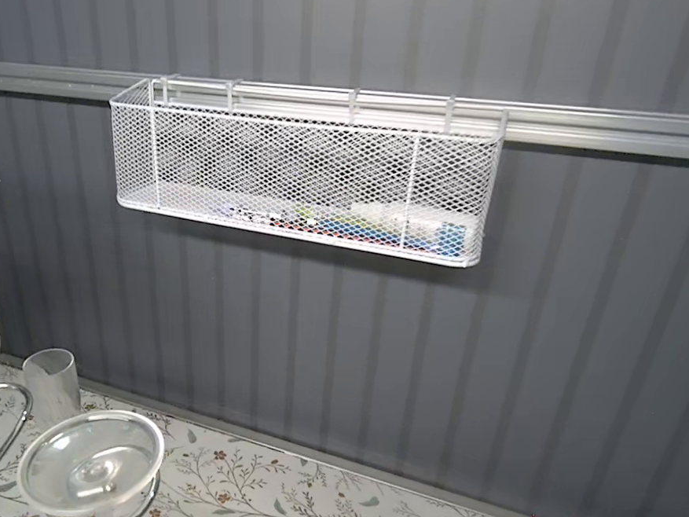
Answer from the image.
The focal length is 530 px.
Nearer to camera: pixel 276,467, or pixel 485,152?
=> pixel 485,152
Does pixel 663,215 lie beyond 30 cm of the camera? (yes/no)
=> yes
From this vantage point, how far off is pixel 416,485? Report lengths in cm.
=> 72.5 cm
